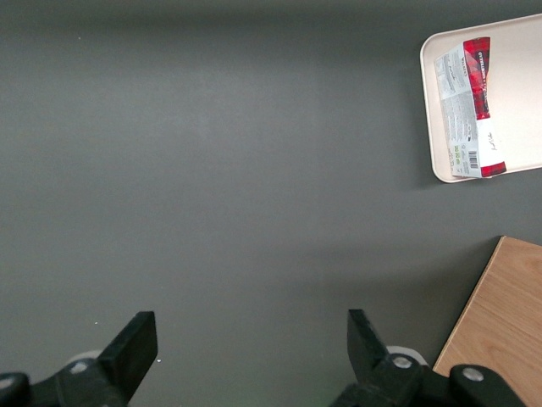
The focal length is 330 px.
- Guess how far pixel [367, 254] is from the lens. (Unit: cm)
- Approximately 63.9cm.
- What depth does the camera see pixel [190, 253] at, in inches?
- Approximately 25.4in.
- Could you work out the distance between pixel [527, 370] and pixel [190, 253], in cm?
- Approximately 57.8cm.
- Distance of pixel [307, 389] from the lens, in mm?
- Approximately 683mm.
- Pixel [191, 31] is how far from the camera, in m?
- Approximately 0.589m.
